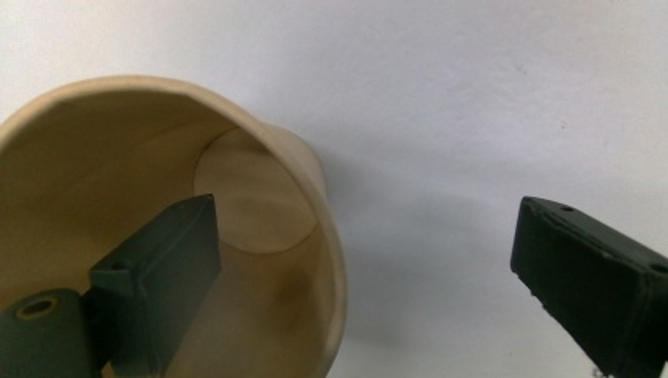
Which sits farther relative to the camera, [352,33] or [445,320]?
[445,320]

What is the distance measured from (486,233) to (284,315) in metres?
0.09

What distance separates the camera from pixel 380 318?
6.00 inches

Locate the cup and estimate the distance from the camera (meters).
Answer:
(282,292), 0.112 meters

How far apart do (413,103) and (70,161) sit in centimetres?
10.9

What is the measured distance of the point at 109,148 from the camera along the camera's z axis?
0.277ft

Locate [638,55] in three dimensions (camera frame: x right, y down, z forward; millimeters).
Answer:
(111, -48, 124)

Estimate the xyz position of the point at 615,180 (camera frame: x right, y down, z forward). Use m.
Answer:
(0.111, -0.003, 0.134)

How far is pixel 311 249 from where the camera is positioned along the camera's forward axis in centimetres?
13.0

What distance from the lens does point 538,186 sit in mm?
136

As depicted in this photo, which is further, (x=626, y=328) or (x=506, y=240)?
(x=506, y=240)

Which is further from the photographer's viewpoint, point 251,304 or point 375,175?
point 375,175

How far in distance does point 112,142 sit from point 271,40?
0.236ft

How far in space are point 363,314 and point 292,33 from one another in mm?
120

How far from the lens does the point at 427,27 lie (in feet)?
0.41

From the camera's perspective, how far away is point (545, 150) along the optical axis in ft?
0.43

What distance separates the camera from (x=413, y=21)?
0.13 meters

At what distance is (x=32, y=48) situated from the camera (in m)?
0.14
